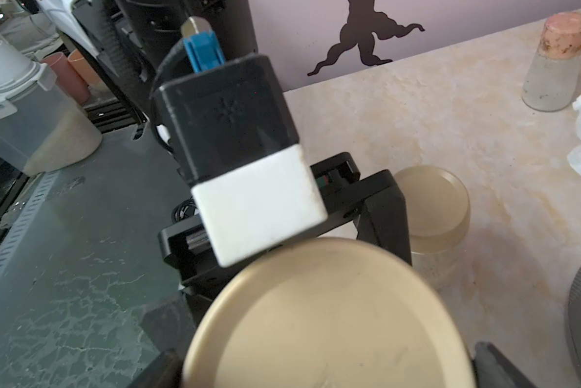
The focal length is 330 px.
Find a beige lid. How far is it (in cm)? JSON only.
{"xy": [330, 382], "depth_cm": 8.8}
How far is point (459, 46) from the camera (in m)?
0.633
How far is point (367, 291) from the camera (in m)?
0.095
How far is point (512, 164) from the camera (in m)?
0.446
